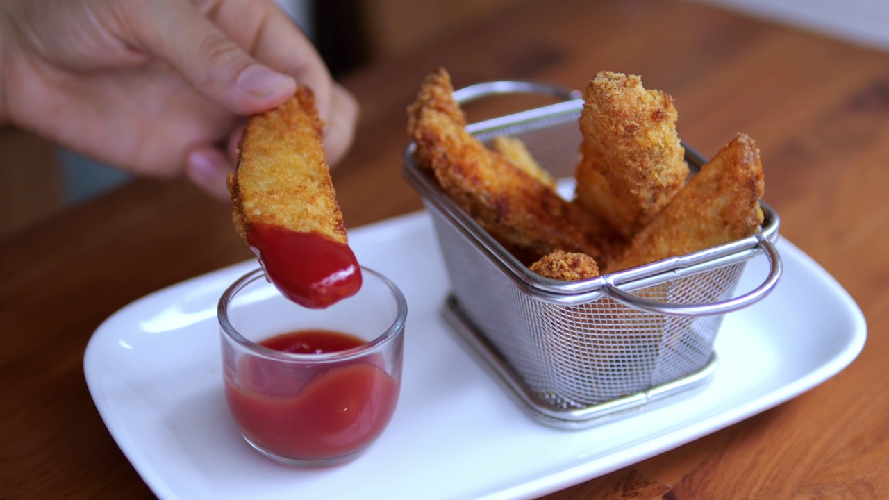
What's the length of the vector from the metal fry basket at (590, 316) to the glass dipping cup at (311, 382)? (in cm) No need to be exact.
Roughly 9 cm.
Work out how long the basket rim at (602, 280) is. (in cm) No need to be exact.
Roughly 12 cm.
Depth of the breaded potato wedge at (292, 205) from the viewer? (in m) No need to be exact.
Roughly 0.37 m.
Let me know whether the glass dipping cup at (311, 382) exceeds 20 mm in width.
Yes.
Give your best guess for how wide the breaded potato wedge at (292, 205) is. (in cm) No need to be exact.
Roughly 3 cm.
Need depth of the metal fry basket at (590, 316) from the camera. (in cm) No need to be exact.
Roughly 39 cm.
